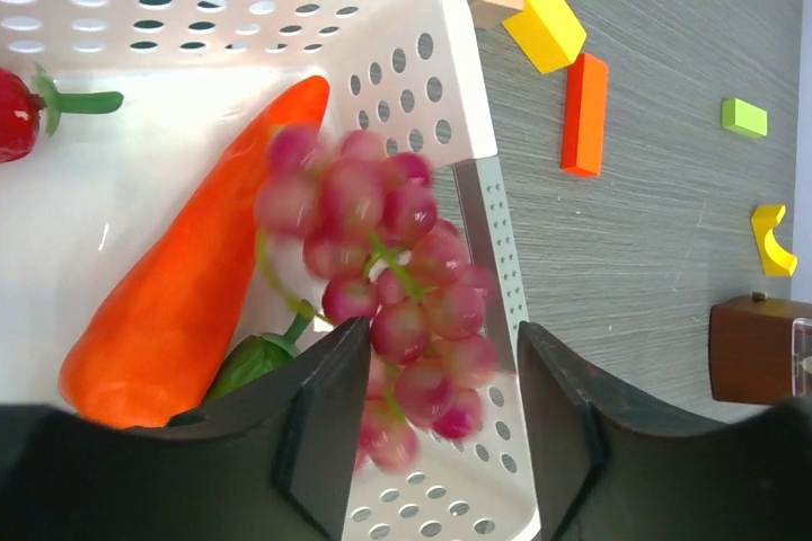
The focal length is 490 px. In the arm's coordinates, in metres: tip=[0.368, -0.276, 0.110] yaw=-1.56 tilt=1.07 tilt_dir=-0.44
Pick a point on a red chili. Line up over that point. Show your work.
Red chili: at (0, 112)
Going straight down, the gripper lands at: (439, 331)
Error right in the image ≈ -0.105 m
Error up in the image ≈ 0.061 m
Image right, in the arm's axes = (cos(yaw), sin(yaw)) = (cos(-1.56), sin(-1.56)) = (0.011, -1.000)
Image up, in the arm's axes = (-sin(yaw), cos(yaw)) = (1.000, 0.011)
Move = error right * image right + error up * image up = -0.105 * (0.011, -1.000) + 0.061 * (1.000, 0.011) = (0.060, 0.106) m
Target = tip + move = (0.368, -0.276) + (0.060, 0.106) = (0.428, -0.170) m
Length of the move = sqrt(0.060^2 + 0.106^2) = 0.122 m
Lined up before moving (within 0.02 m)? 0.122 >= 0.02, so no
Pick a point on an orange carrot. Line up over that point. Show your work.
Orange carrot: at (187, 282)
Going straight down, the gripper lands at: (439, 331)
Error right in the image ≈ -0.059 m
Error up in the image ≈ 0.016 m
Image right, in the arm's axes = (cos(yaw), sin(yaw)) = (cos(-1.56), sin(-1.56)) = (0.011, -1.000)
Image up, in the arm's axes = (-sin(yaw), cos(yaw)) = (1.000, 0.011)
Move = error right * image right + error up * image up = -0.059 * (0.011, -1.000) + 0.016 * (1.000, 0.011) = (0.015, 0.059) m
Target = tip + move = (0.368, -0.276) + (0.015, 0.059) = (0.383, -0.217) m
Length of the move = sqrt(0.015^2 + 0.059^2) = 0.061 m
Lined up before moving (within 0.02 m)? 0.061 >= 0.02, so no
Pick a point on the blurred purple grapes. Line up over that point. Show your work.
Blurred purple grapes: at (389, 258)
Going straight down, the gripper lands at: (439, 331)
Error right in the image ≈ -0.016 m
Error up in the image ≈ 0.022 m
Image right, in the arm's axes = (cos(yaw), sin(yaw)) = (cos(-1.56), sin(-1.56)) = (0.011, -1.000)
Image up, in the arm's axes = (-sin(yaw), cos(yaw)) = (1.000, 0.011)
Move = error right * image right + error up * image up = -0.016 * (0.011, -1.000) + 0.022 * (1.000, 0.011) = (0.022, 0.016) m
Target = tip + move = (0.368, -0.276) + (0.022, 0.016) = (0.390, -0.260) m
Length of the move = sqrt(0.022^2 + 0.016^2) = 0.027 m
Lined up before moving (within 0.02 m)? 0.027 >= 0.02, so no
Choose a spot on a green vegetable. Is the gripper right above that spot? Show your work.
Green vegetable: at (248, 358)
Going straight down, the gripper lands at: (439, 331)
Error right in the image ≈ -0.038 m
Error up in the image ≈ -0.012 m
Image right, in the arm's axes = (cos(yaw), sin(yaw)) = (cos(-1.56), sin(-1.56)) = (0.011, -1.000)
Image up, in the arm's axes = (-sin(yaw), cos(yaw)) = (1.000, 0.011)
Move = error right * image right + error up * image up = -0.038 * (0.011, -1.000) + (-0.012) * (1.000, 0.011) = (-0.012, 0.038) m
Target = tip + move = (0.368, -0.276) + (-0.012, 0.038) = (0.356, -0.238) m
Length of the move = sqrt((-0.012)^2 + 0.038^2) = 0.040 m
Lined up (within 0.02 m)? 0.040 >= 0.02, so no
